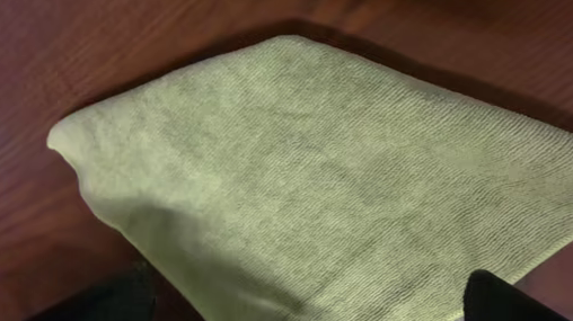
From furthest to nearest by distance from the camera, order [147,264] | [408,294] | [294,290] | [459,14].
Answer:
[147,264], [294,290], [408,294], [459,14]

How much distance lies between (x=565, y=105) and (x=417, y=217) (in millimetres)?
105

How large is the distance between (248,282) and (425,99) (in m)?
0.174

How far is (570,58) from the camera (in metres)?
0.193

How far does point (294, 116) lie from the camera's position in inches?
8.98

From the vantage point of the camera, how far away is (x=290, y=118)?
230mm

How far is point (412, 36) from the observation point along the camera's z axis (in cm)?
21.5

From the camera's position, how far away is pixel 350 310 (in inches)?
9.73

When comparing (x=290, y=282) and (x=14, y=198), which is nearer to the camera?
(x=290, y=282)

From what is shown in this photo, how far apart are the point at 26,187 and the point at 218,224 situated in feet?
0.565

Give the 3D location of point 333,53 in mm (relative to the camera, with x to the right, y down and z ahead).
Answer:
(28, -63, 213)

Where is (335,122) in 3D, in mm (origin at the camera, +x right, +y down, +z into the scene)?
(30, -23, 221)

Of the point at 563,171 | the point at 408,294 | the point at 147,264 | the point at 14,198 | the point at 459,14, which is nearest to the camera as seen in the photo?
the point at 563,171

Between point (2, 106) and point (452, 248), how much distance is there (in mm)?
357

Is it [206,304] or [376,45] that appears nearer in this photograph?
[376,45]

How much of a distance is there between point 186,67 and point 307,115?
8.6cm

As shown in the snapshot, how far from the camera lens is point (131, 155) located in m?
0.268

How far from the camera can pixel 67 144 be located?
0.938 ft

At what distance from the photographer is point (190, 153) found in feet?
0.837

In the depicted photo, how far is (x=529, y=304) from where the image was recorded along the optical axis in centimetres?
6.9

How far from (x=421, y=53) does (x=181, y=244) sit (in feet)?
0.697

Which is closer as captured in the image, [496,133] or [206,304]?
[496,133]

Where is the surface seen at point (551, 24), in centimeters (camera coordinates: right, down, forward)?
(14.7, -7.6, 19.4)
